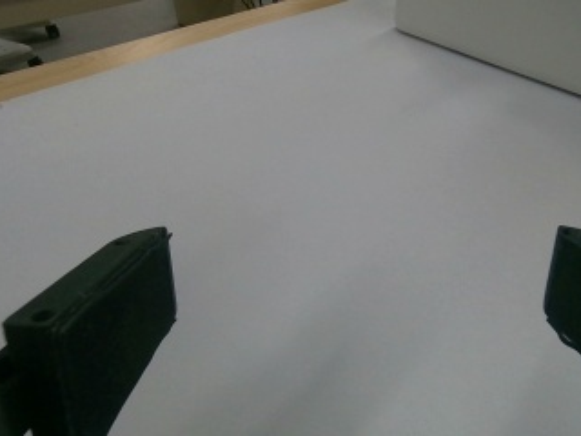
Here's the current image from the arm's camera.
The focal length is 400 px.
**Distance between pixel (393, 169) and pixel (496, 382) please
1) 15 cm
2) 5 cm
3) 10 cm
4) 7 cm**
1

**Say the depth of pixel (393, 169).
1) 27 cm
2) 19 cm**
1

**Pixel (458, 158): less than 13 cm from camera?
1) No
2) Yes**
1

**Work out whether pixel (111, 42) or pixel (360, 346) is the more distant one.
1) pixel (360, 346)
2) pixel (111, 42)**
2

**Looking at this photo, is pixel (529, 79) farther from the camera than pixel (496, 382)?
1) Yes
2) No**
1

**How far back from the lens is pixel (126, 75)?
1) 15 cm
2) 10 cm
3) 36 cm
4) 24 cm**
3

